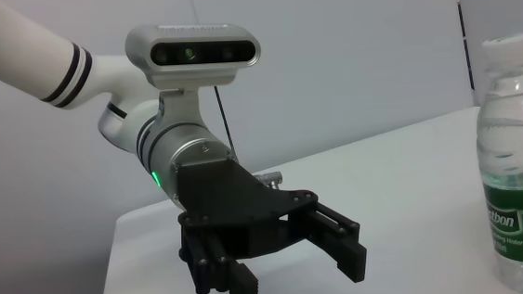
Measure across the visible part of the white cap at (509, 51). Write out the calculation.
Physical span ~ 2.0 cm
Opposite edges: (507, 37), (513, 68)
Span in the image = sqrt((513 - 507)**2 + (68 - 37)**2) = 32 px
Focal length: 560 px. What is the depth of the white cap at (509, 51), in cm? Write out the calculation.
Distance = focal length * physical span / span in the image = 560 * 2.0 / 32 = 35.0 cm
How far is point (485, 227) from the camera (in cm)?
50.8
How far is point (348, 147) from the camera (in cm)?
87.1
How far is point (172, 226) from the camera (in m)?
0.71
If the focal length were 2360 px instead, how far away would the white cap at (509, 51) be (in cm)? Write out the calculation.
Distance = focal length * physical span / span in the image = 2360 * 2.0 / 32 = 147.5 cm
